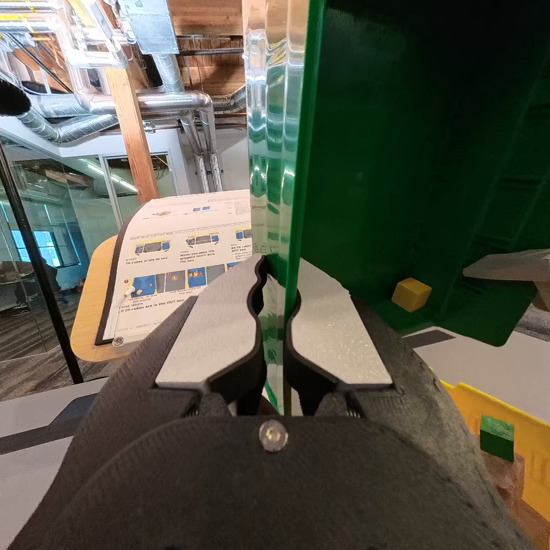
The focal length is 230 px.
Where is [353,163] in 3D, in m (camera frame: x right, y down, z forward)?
(0.060, -0.085, 0.176)

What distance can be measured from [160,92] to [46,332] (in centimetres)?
318.5

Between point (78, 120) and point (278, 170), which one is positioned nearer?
point (278, 170)

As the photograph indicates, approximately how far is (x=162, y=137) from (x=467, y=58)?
4.263 meters

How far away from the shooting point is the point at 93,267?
1.268 feet

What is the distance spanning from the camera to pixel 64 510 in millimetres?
42

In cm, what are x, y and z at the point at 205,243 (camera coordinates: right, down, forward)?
(-12.6, -5.8, 41.9)

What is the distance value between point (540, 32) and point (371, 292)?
0.690 ft

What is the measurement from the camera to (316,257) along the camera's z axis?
191 millimetres

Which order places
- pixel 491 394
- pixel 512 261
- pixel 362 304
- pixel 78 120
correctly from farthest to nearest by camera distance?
pixel 78 120 → pixel 491 394 → pixel 512 261 → pixel 362 304

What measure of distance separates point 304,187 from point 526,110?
0.205 meters

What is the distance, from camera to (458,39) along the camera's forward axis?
171 mm

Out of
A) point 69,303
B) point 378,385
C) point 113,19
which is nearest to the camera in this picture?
point 378,385

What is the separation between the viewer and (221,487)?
42 mm

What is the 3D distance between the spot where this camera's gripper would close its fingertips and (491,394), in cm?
42.7

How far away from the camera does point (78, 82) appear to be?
7.612 feet

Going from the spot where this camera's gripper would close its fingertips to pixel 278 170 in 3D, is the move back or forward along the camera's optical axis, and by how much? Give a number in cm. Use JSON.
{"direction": "back", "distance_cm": 5.0}

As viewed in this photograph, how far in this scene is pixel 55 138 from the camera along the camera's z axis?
2.807 meters

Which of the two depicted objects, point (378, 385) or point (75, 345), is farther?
point (75, 345)

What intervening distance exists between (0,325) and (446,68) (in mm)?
5863

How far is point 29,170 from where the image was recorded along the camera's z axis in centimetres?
331.3

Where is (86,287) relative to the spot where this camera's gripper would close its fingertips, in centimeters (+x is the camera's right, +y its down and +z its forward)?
(-29.6, 3.0, 22.0)

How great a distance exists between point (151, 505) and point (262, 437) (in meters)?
0.022

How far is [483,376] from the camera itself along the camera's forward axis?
38.3 cm

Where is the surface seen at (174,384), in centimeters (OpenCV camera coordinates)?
(-2.7, 3.0, 6.3)

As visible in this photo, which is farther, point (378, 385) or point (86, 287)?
point (86, 287)

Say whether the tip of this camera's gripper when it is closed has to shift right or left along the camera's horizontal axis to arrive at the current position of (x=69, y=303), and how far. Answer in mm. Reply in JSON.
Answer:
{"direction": "left", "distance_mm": 4223}
